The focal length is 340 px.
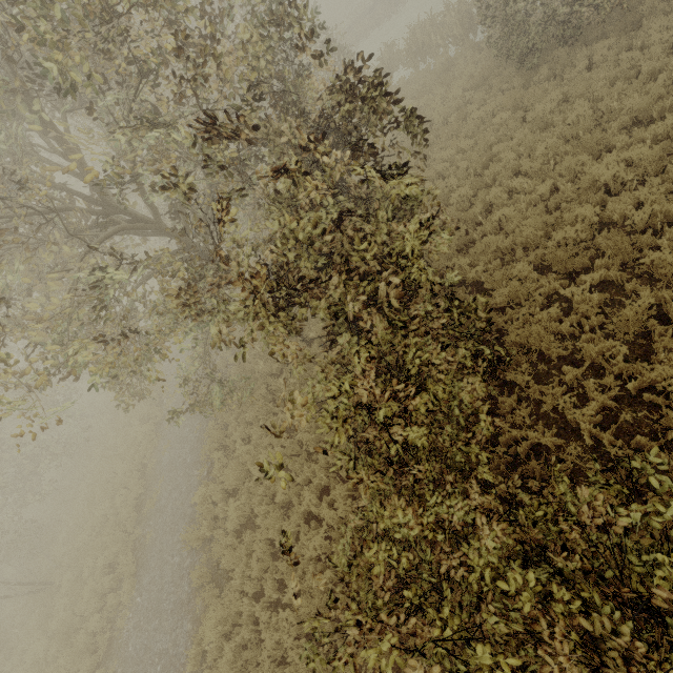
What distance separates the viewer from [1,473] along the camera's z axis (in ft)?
48.1

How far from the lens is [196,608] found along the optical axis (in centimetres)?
849

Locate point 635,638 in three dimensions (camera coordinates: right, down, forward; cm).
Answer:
(195, 197, 220)

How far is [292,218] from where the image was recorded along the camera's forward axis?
14.8ft

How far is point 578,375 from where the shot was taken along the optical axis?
19.8 ft

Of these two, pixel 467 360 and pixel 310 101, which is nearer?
pixel 467 360

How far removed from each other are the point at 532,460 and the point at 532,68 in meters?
13.5

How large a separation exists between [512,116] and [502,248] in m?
5.83

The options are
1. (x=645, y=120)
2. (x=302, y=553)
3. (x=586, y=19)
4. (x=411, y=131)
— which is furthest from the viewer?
(x=586, y=19)

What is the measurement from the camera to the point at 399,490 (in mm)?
4281

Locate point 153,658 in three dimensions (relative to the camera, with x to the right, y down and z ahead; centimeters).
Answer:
(-462, 811, 847)

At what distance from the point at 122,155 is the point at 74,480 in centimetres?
1738

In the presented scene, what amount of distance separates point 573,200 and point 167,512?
14738 mm

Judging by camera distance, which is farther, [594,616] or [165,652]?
[165,652]

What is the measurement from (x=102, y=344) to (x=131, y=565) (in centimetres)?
919

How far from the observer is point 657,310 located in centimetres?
593

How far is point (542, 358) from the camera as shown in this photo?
668 centimetres

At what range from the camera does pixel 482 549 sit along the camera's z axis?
2805mm

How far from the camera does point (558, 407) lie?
6055 mm

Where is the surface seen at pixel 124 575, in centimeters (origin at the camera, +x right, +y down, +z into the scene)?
(-644, 728, 1023)

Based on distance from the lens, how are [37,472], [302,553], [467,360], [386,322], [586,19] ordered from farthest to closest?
1. [37,472]
2. [586,19]
3. [302,553]
4. [467,360]
5. [386,322]

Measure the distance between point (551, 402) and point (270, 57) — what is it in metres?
7.42

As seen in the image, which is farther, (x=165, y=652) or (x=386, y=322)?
(x=165, y=652)
